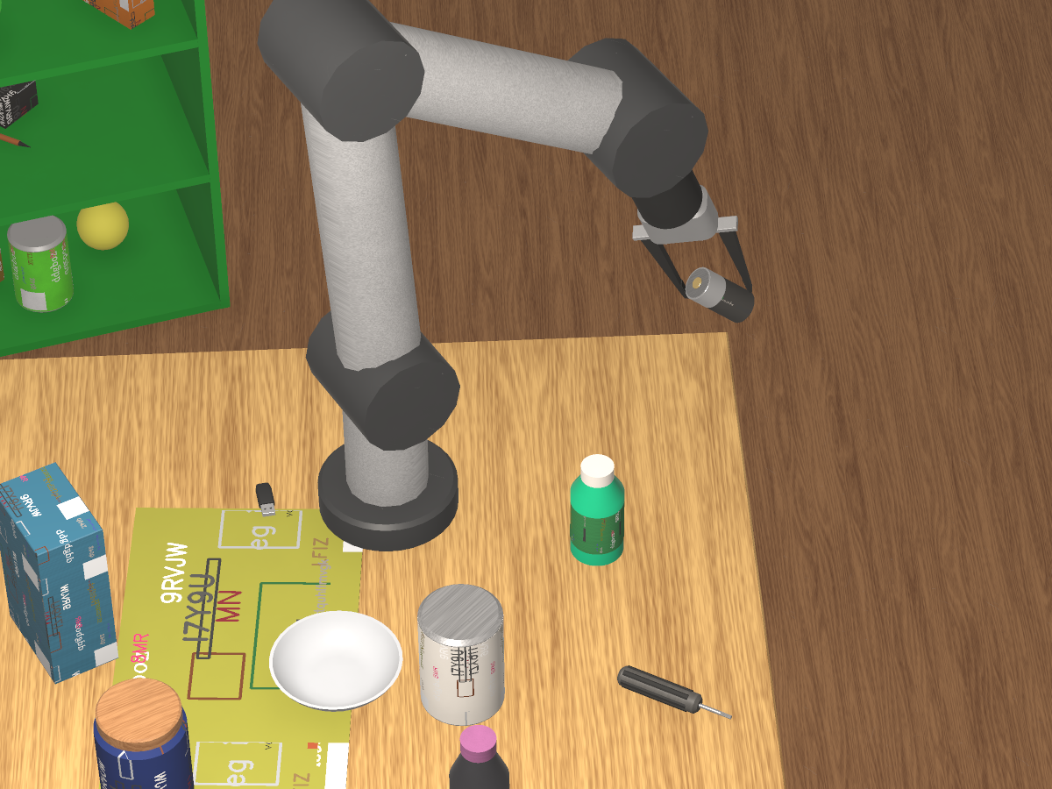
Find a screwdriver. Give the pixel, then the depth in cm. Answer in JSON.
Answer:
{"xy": [663, 691], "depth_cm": 325.4}

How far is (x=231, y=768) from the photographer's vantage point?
10.538ft

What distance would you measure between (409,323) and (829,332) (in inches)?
59.70

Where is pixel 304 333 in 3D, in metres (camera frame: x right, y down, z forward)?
(-0.280, -0.077, 4.700)

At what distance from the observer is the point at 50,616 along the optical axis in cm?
322.6

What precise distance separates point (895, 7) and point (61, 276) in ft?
4.16

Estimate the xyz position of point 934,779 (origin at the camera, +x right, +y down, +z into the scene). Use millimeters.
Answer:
(456, 431, 4156)

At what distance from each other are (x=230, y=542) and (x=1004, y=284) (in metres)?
1.64

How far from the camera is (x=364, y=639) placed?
3.31 meters

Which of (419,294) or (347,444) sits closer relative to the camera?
(347,444)

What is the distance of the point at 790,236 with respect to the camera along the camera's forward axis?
4.83m

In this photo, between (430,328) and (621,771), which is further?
(430,328)

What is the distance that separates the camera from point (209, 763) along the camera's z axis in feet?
10.55

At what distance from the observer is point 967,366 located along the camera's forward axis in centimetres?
464.7

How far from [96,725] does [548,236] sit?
1874 mm

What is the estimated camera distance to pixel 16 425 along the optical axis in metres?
3.53

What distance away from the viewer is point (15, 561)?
10.660 feet

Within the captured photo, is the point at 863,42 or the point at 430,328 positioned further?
the point at 863,42

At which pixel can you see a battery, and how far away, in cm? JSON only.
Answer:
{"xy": [720, 294], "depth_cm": 349.8}
